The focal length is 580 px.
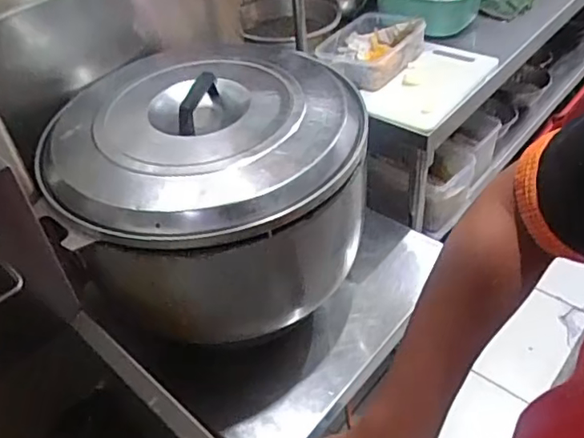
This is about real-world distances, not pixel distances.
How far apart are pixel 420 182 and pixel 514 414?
1.974 ft

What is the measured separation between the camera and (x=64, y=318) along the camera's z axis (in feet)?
2.75

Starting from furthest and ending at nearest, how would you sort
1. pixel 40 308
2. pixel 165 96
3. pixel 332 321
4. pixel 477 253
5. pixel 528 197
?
pixel 332 321
pixel 165 96
pixel 40 308
pixel 477 253
pixel 528 197

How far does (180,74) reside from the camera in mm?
986

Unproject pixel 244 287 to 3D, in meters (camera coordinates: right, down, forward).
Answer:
(-0.075, 0.109, 0.914)

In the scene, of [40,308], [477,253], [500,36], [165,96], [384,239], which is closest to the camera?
[477,253]

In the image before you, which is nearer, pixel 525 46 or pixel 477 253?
pixel 477 253

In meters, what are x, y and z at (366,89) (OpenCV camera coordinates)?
(0.159, -0.277, 1.225)

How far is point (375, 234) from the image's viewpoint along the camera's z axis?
1267 mm

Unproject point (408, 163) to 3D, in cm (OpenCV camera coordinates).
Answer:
(27.6, -13.0, 134.9)

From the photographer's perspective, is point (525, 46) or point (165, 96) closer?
point (165, 96)

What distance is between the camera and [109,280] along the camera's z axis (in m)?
0.83

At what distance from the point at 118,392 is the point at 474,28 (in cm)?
116.5

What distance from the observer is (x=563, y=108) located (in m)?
1.96

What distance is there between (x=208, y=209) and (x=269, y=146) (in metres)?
0.14

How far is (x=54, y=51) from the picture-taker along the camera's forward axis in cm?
108.6

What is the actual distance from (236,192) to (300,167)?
96mm

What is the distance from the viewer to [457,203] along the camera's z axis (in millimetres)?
1355

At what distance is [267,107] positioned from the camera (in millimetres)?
877

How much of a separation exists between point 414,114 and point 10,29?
743 millimetres

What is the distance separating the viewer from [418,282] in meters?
1.23

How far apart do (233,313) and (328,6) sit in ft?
2.96

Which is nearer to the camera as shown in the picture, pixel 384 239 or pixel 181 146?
pixel 181 146
